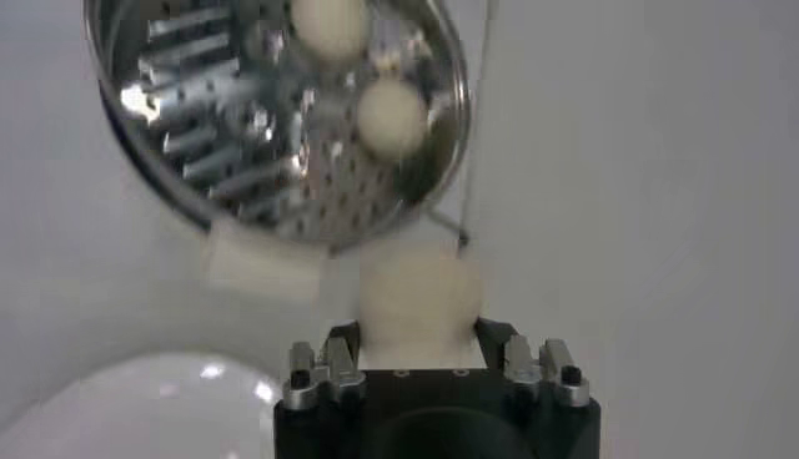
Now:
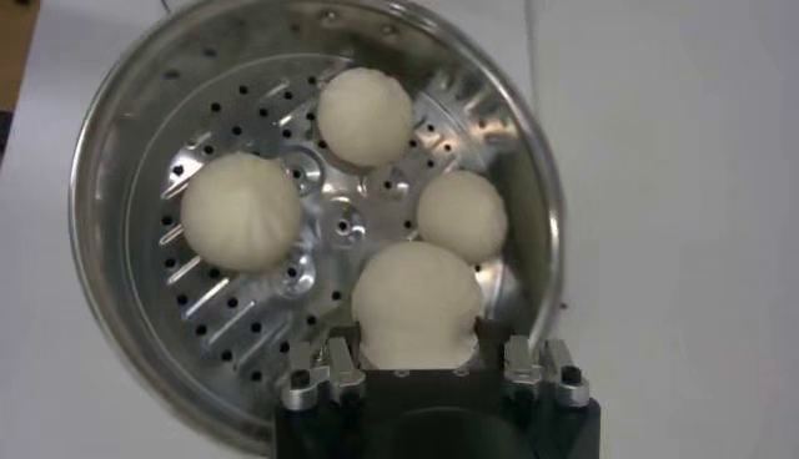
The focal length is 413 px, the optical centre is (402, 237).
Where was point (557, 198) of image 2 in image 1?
[465, 115]
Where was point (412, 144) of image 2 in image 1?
[365, 57]
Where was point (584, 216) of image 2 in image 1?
[497, 174]
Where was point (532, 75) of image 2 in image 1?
[482, 57]
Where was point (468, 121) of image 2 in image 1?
[413, 49]
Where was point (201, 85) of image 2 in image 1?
out of view
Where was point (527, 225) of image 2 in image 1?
[440, 133]
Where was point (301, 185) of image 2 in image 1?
[267, 56]
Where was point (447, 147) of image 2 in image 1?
[393, 68]
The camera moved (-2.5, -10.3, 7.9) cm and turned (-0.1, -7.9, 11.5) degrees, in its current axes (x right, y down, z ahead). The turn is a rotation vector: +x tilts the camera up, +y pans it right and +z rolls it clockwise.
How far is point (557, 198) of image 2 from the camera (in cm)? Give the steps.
In image 1: (465, 115)
Lens distortion: small
Corrected for the turn = (465, 115) rotated by (0.1, 7.9, -11.5) degrees = (498, 95)
Shift in y = 95 − 198 = -103 px
Pixels from centre = 95 − 237 = -142 px
Depth = (focal length × move down − pixels from centre × move ahead) ÷ shift = (413 × (-10.3) − (-142) × 7.9) ÷ (-103) = (-4253.9 − (-1121.8)) ÷ (-103) = -3132.1 ÷ (-103) = 30.4 cm
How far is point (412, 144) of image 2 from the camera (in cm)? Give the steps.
In image 1: (365, 57)
Lens distortion: small
Corrected for the turn = (365, 57) rotated by (0.1, 7.9, -11.5) degrees = (387, 63)
Shift in y = 63 − 144 = -81 px
Pixels from centre = 63 − 237 = -174 px
Depth = (focal length × move down − pixels from centre × move ahead) ÷ shift = (413 × (-10.3) − (-174) × 7.9) ÷ (-81) = (-4253.9 − (-1374.6)) ÷ (-81) = -2879.3 ÷ (-81) = 35.5 cm
